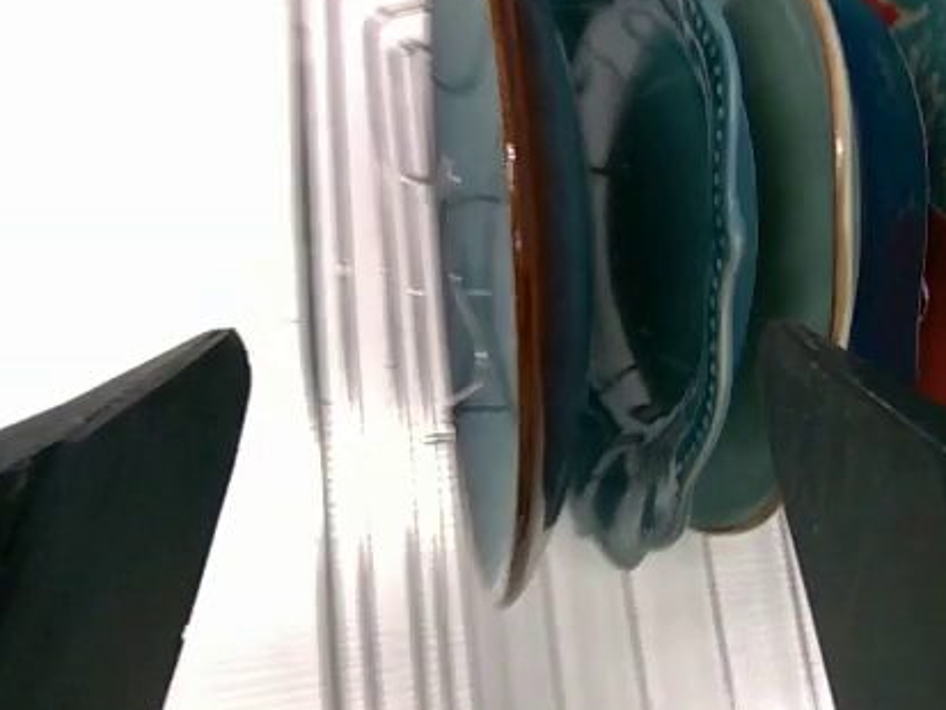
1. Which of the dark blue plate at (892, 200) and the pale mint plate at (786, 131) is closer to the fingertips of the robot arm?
Nearer: the pale mint plate
